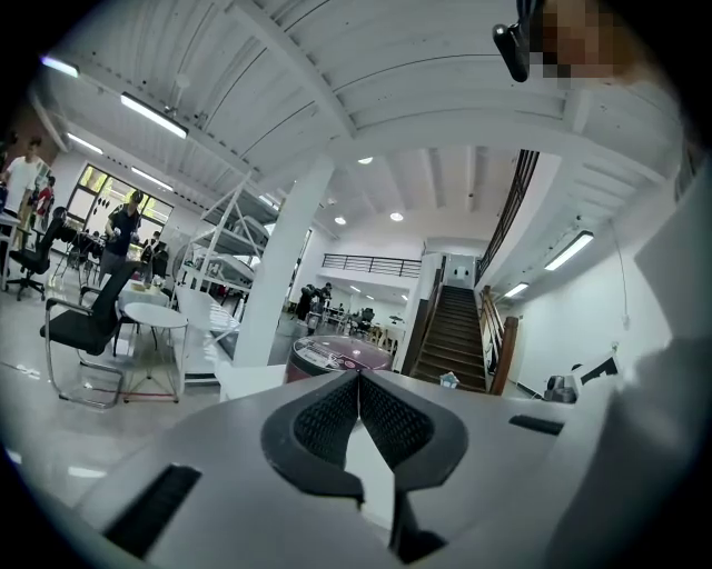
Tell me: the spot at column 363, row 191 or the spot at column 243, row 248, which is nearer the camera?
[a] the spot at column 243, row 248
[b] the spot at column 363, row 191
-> a
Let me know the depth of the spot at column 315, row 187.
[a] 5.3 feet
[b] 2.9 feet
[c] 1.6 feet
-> a
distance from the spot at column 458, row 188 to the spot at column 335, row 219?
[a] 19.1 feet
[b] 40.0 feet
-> a
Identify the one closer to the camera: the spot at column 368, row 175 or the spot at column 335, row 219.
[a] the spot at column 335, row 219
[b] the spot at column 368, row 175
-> b
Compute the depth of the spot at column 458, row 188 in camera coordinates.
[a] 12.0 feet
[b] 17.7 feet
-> b
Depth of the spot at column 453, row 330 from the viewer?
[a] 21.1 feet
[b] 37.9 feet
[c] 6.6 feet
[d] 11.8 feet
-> d
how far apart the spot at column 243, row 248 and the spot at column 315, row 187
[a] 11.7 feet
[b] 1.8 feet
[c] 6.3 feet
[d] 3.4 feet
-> d
